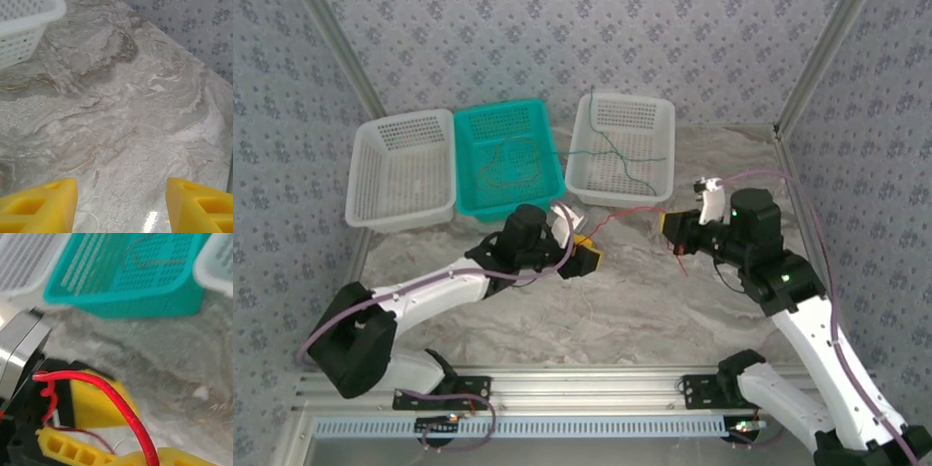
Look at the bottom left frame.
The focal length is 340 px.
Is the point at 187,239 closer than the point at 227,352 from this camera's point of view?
No

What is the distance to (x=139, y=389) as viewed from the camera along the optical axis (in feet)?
1.58

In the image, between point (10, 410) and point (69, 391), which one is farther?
point (69, 391)

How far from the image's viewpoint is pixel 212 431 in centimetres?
38.9

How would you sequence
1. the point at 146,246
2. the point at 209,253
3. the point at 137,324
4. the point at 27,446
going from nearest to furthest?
the point at 27,446, the point at 209,253, the point at 137,324, the point at 146,246

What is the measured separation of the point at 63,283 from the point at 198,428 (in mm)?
320

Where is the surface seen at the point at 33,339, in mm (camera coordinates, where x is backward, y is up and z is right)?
(-209, 6, -49)

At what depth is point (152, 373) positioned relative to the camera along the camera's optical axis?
1.579 feet

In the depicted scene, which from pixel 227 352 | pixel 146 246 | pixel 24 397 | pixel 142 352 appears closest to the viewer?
pixel 24 397

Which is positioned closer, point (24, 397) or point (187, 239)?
point (24, 397)

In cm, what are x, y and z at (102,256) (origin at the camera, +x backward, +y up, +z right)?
(-62.8, 17.2, -2.5)

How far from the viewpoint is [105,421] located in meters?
0.28

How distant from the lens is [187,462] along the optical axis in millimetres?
82

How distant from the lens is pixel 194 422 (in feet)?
1.34

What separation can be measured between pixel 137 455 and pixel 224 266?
1.201 feet

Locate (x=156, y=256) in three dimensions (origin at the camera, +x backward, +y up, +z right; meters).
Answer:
(-0.603, 0.168, 0.072)

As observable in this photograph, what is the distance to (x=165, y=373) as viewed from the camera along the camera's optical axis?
1.540 ft

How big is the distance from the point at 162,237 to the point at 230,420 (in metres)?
0.38

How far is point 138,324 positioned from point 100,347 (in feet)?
0.24

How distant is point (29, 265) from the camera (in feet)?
2.65

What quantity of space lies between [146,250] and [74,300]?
0.711 feet

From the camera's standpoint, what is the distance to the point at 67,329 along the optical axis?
645 mm

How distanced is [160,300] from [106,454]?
0.27 m
